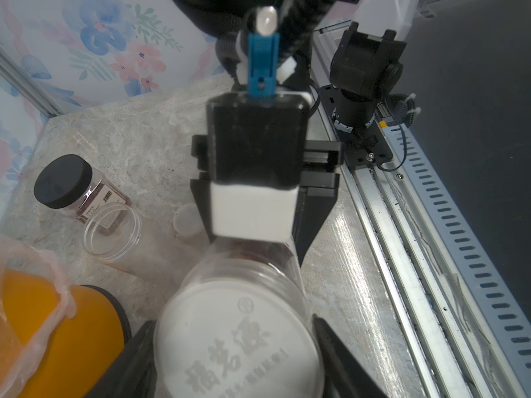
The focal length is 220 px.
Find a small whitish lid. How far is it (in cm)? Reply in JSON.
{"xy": [235, 346], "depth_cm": 7.7}
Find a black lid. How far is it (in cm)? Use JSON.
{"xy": [62, 183], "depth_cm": 33.4}
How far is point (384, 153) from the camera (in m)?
0.372
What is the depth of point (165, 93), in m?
0.575
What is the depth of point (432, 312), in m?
0.276
